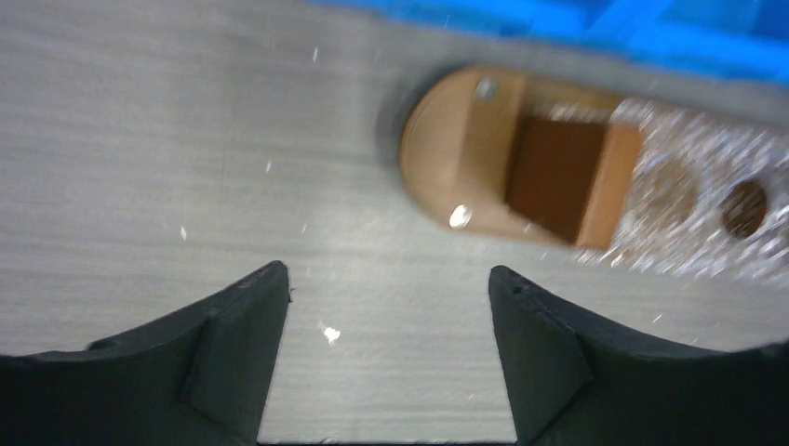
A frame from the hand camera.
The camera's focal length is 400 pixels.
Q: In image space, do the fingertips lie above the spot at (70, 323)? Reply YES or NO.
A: YES.
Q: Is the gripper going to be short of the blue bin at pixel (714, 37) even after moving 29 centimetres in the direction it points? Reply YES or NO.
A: NO
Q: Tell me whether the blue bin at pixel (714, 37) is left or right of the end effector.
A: From what I can see, right.
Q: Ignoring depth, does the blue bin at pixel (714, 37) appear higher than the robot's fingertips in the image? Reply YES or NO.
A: YES.
